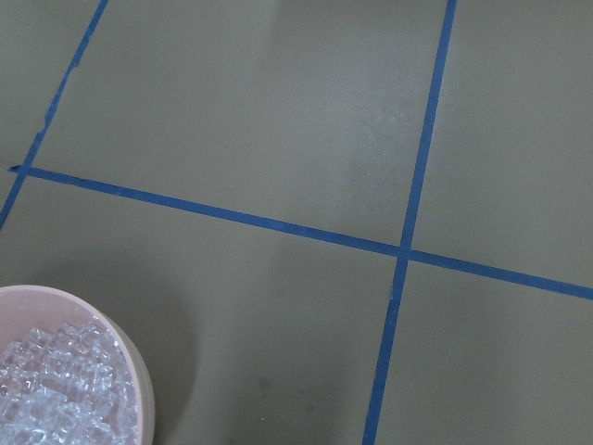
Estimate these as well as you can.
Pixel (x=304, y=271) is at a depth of 40 centimeters.
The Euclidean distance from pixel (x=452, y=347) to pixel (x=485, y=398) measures 5 centimeters.
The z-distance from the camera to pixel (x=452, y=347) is 37 centimeters.
